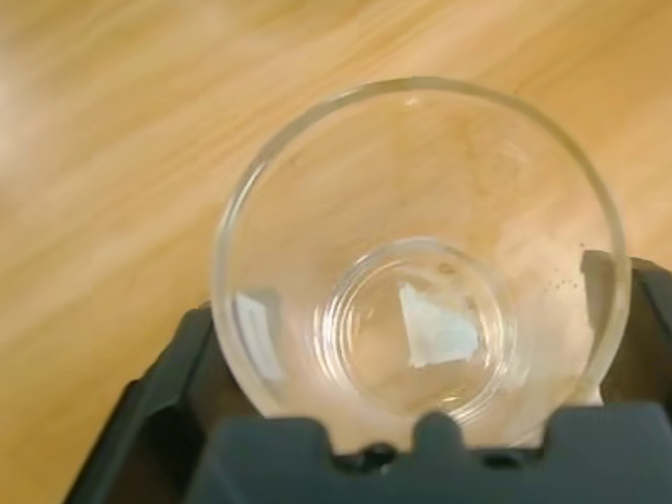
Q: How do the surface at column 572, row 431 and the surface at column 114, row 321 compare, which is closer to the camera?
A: the surface at column 572, row 431
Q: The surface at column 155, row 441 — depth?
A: 0.081 m
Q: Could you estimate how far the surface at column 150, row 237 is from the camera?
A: 0.211 m
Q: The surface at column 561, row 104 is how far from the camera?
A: 0.212 m
